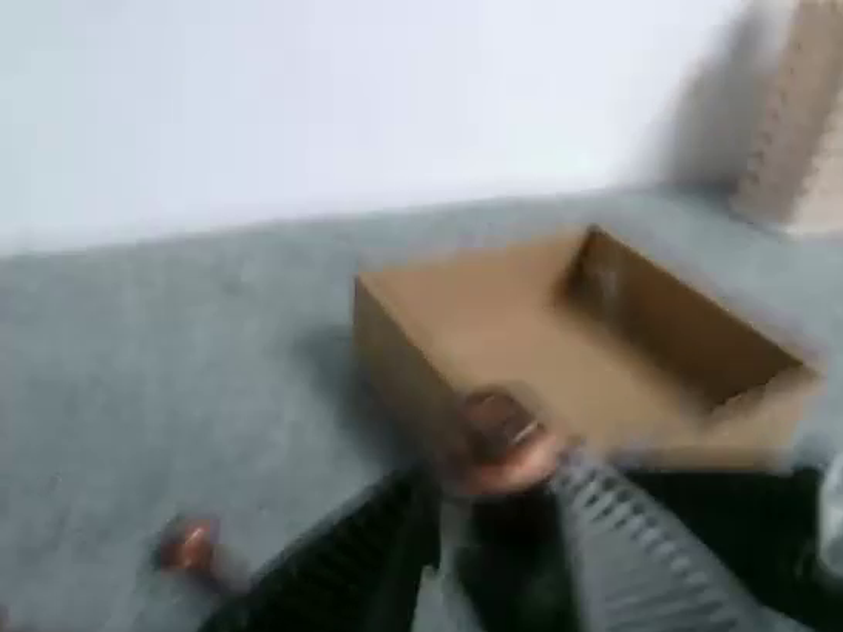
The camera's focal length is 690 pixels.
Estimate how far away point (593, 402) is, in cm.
35.5
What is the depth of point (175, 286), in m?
0.403
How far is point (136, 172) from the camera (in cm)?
43.9
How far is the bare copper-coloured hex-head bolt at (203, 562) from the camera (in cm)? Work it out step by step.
Physical size: about 2.0 cm
Opposite edges: (195, 580), (217, 533)
Size in the image = sqrt((217 - 195)^2 + (580 - 533)^2) = 52 px
Depth = focal length * physical size / size in the image = 690 * 2.0 / 52 = 26.5 cm
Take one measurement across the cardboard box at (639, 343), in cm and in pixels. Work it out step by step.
Physical size: about 21.6 cm
Opposite edges: (353, 322), (800, 356)
Size in the image = sqrt((800 - 353)^2 + (356 - 322)^2) = 448 px
